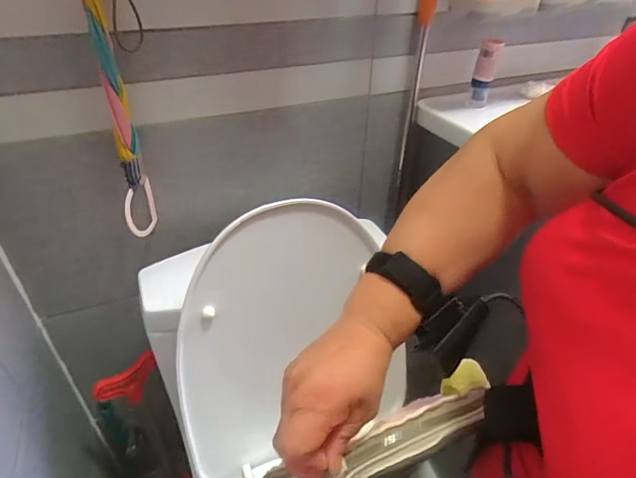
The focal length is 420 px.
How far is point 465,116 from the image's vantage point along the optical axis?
74.6cm

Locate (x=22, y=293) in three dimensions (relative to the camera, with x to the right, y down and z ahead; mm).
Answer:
(-458, 85, 646)

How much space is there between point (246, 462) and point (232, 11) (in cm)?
83.5

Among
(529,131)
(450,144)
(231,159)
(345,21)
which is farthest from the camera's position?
(450,144)

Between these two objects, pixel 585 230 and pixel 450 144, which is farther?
pixel 450 144

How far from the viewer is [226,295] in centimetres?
59.0

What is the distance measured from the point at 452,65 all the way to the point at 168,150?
1.646 ft

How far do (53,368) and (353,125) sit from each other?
0.669m

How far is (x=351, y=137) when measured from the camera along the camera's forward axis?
29.31 inches

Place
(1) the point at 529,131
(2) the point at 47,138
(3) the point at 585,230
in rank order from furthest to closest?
(2) the point at 47,138, (1) the point at 529,131, (3) the point at 585,230

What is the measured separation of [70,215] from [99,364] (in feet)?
1.189

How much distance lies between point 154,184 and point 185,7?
38.5 cm

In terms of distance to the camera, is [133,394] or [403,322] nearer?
[403,322]

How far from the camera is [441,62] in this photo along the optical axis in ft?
2.370

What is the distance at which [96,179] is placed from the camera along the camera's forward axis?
599 mm

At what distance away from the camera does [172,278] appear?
24.75 inches

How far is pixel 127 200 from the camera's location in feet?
1.965

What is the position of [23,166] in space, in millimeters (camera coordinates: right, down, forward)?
(-390, -95, 551)

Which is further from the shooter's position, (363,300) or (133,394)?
(133,394)

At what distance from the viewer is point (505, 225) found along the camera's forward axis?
32.7 cm

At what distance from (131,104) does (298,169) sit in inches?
11.26

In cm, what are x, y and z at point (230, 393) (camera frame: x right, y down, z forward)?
(-13.7, 24.3, 65.7)

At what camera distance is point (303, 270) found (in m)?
0.616
